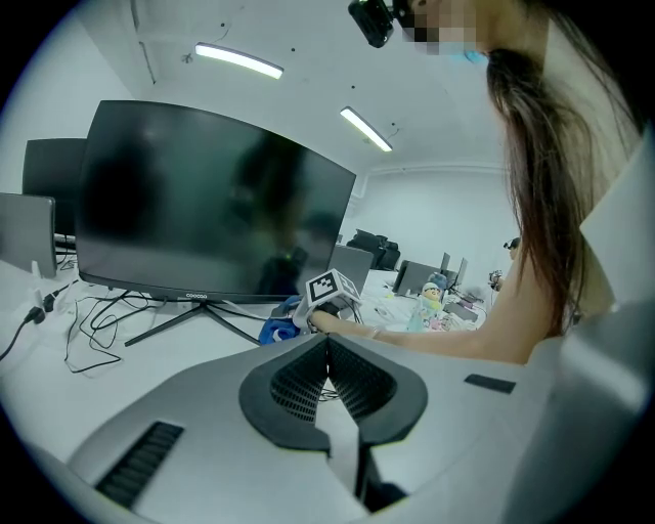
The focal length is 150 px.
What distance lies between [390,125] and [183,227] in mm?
3551

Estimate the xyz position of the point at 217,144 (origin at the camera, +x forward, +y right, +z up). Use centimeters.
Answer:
(20.4, -19.6, 20.3)

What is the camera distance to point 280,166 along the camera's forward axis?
27.8 centimetres

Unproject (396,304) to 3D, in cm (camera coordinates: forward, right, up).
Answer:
(82.6, 39.7, -26.6)

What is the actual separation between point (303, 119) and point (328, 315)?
12.047 ft

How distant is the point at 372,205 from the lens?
3.677 metres

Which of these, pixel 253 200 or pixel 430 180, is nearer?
pixel 253 200

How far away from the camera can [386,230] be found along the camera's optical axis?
11.053 ft

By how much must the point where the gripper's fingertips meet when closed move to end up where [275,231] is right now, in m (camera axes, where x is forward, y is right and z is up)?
(0.209, -0.118, 0.110)

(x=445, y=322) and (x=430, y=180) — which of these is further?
(x=430, y=180)

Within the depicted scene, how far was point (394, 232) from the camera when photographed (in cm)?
321.3

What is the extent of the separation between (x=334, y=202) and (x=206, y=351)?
1.462 feet

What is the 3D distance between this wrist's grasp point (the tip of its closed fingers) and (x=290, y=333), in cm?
20.3

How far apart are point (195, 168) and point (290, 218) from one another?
208 millimetres

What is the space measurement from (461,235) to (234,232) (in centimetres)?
318.1

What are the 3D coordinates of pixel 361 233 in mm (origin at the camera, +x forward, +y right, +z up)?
(1795, 407, 290)

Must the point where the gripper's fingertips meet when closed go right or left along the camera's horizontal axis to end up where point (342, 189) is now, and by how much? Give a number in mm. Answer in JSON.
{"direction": "right", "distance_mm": 29}

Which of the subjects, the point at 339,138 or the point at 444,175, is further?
the point at 339,138

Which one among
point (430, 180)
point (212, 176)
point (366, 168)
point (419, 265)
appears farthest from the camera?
point (366, 168)

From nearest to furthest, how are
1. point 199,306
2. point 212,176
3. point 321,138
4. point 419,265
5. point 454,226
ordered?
point 212,176 < point 199,306 < point 419,265 < point 454,226 < point 321,138

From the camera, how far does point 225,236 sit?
0.881ft

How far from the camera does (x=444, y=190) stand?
2402 mm

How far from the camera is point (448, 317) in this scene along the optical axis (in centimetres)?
63.7

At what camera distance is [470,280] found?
202.4 centimetres

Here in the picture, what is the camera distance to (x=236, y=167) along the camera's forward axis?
237mm

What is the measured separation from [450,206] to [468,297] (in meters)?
1.763

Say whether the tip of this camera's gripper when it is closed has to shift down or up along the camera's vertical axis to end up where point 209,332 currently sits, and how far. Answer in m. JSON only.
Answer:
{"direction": "down", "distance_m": 0.122}
